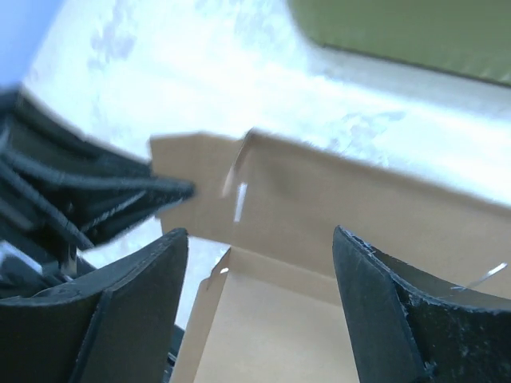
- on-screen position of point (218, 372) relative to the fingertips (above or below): below
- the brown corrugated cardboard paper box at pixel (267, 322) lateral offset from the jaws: right: 0.7cm
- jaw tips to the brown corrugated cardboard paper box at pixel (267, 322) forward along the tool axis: 3.0cm
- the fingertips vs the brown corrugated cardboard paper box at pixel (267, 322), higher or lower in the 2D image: higher
